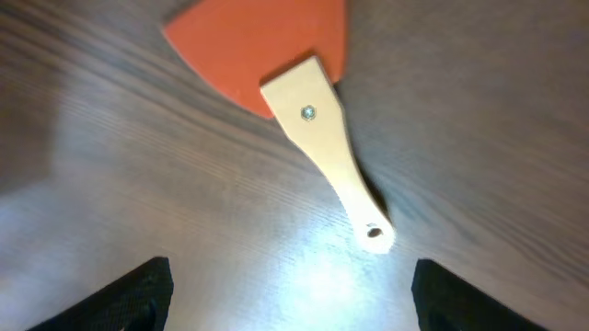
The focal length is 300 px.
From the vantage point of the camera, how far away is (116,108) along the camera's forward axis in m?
0.19

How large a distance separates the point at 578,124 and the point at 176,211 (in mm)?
261

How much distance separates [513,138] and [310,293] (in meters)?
0.18

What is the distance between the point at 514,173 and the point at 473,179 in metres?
0.03

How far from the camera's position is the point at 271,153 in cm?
19.3

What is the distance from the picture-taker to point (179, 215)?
8.56 inches

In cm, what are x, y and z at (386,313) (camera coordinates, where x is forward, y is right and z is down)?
(24.2, 7.7, 12.2)

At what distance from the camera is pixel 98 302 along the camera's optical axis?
2.50 inches

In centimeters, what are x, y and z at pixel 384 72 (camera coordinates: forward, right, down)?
(16.8, 5.2, -5.2)

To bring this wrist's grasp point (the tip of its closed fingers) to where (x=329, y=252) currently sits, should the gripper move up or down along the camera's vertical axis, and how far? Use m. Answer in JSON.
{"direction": "down", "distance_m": 0.030}

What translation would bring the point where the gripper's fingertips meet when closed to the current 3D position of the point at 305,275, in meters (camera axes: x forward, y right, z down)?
(0.137, 0.010, 0.051)

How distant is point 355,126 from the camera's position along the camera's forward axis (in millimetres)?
182

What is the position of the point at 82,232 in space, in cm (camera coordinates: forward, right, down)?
(23.0, -16.3, 5.3)

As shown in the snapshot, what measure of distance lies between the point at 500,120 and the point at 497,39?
4.6cm

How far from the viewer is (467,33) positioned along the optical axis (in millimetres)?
158

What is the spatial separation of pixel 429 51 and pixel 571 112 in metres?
0.09

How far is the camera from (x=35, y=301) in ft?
0.87

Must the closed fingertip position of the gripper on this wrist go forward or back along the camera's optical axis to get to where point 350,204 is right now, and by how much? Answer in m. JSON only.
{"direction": "forward", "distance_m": 0.095}

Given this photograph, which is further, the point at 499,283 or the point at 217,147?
the point at 499,283

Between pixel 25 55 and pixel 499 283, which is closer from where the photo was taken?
pixel 25 55

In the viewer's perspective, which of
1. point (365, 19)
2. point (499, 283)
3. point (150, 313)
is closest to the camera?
point (150, 313)

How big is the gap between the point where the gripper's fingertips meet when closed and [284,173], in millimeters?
107

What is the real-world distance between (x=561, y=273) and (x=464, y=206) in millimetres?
97

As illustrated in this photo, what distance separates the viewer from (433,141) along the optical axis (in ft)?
0.60

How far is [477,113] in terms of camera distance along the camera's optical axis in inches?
6.83

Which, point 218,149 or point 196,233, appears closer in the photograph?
point 218,149

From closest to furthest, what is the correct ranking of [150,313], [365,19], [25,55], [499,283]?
1. [150,313]
2. [365,19]
3. [25,55]
4. [499,283]
